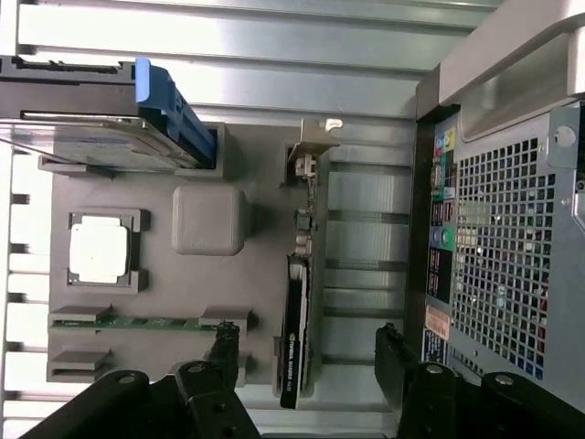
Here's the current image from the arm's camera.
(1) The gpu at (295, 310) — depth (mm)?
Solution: roughly 215 millimetres
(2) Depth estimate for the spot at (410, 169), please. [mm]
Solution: roughly 298 millimetres
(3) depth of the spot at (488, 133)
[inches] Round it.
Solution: roughly 8 inches
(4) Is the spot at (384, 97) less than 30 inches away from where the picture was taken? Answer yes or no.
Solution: yes
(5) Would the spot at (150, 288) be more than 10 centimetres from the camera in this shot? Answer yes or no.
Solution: yes
